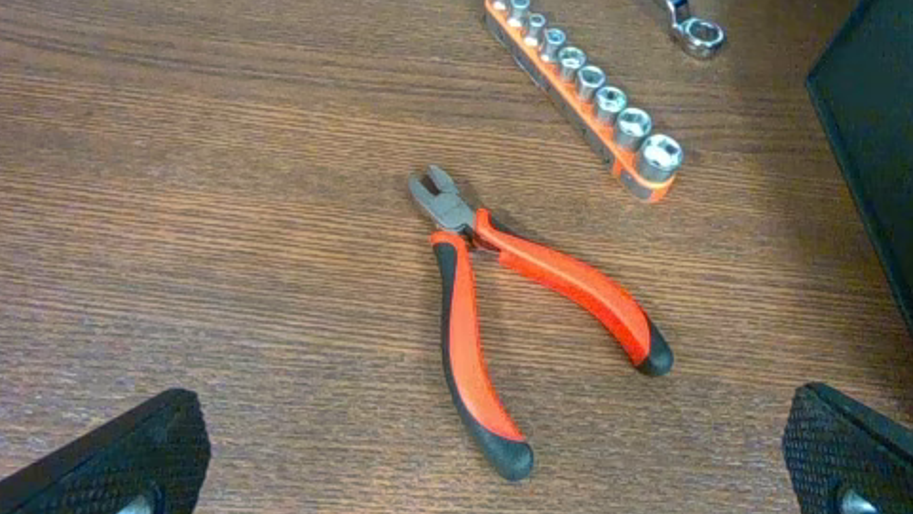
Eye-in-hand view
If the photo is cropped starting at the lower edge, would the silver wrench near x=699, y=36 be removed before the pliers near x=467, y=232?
no
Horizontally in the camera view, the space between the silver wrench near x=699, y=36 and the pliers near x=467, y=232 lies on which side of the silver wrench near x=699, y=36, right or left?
left
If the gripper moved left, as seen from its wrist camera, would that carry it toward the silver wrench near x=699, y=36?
no
